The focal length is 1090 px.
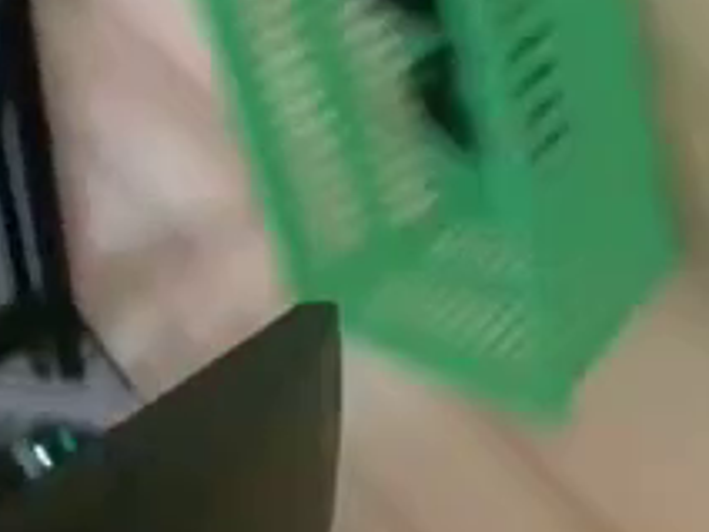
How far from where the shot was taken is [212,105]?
45.0 centimetres

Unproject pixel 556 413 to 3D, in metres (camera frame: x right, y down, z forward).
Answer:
(0.045, 0.032, 0.239)

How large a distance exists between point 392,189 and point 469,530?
0.172 metres

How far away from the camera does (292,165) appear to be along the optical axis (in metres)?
0.304

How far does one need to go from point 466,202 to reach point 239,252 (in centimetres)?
19.8

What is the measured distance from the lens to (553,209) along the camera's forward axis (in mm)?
221

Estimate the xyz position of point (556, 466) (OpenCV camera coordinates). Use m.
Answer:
(0.067, 0.065, 0.357)

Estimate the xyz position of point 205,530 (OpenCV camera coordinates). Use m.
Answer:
(-0.009, 0.016, 0.068)

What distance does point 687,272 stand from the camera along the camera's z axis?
10.36 inches

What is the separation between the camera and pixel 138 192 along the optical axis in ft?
1.882

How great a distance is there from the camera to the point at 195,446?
75mm

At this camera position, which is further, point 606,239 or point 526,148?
point 606,239

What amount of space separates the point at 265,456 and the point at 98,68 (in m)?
0.491

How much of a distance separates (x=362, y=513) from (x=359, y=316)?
0.235m

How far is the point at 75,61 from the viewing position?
22.28 inches

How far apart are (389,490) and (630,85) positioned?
0.923ft

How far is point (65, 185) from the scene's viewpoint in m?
0.685

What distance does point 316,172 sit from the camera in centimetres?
30.8

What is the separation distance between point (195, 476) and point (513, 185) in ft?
0.491
